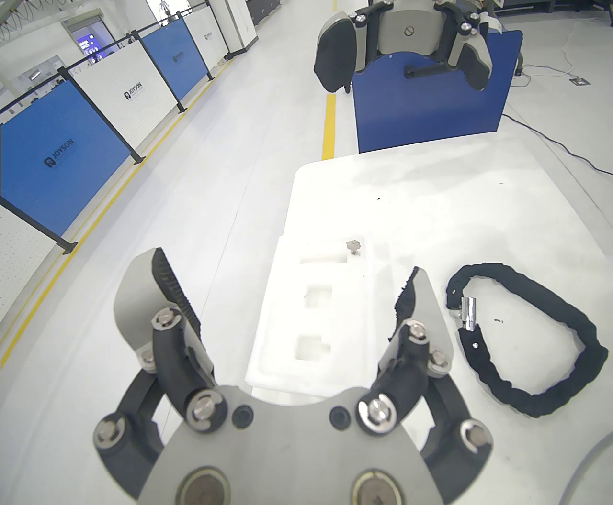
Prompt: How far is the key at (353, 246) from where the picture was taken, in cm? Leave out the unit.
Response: 45.1

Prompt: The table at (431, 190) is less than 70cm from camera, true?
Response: yes

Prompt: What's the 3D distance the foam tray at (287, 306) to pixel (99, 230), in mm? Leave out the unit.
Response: 2702

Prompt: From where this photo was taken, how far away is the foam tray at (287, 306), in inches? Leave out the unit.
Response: 16.6

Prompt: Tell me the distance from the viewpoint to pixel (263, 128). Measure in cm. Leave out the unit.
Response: 242.8

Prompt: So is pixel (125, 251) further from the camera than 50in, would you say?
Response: yes

